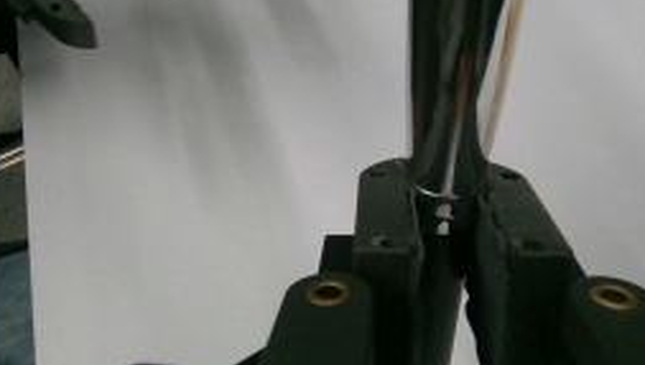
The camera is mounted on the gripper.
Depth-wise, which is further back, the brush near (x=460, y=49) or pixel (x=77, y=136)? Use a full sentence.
When the brush near (x=460, y=49) and pixel (x=77, y=136) are compared by camera distance, the farther is pixel (x=77, y=136).
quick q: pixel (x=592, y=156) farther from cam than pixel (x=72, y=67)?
No
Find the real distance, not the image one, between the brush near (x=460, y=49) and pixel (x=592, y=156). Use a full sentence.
distance from the brush near (x=460, y=49) to pixel (x=592, y=156) is roughly 174 mm
